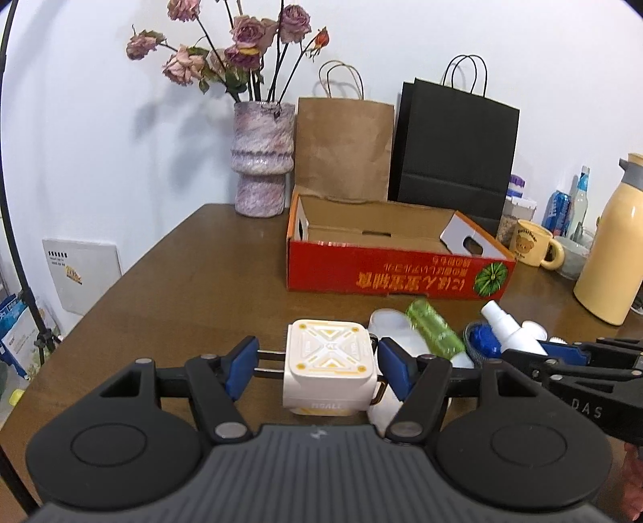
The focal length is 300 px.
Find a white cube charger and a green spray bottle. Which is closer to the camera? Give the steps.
White cube charger: pixel (327, 372), depth ≈ 12.3 cm
Green spray bottle: pixel (433, 330), depth ≈ 28.8 cm
Compare the depths: 12.3 < 28.8
Closer: white cube charger
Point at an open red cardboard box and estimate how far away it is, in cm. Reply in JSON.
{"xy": [398, 277], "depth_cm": 37.5}
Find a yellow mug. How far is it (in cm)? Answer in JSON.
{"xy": [531, 247], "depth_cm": 53.2}
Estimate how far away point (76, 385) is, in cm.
19.7
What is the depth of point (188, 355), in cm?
26.4
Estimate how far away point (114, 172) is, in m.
0.679
